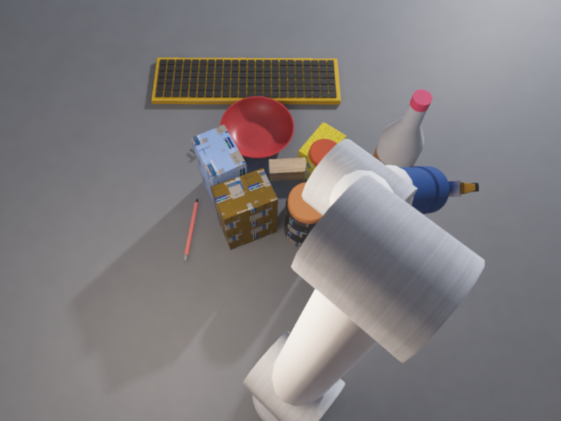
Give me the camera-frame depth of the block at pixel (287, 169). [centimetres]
~94.0 cm.
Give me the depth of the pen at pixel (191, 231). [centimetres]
~90.5 cm.
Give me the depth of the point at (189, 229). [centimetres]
~90.7 cm.
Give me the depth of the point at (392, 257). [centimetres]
~29.5 cm.
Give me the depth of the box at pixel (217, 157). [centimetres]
~79.9 cm.
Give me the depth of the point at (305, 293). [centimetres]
~86.4 cm.
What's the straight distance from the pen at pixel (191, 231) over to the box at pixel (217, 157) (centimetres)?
~18.4 cm.
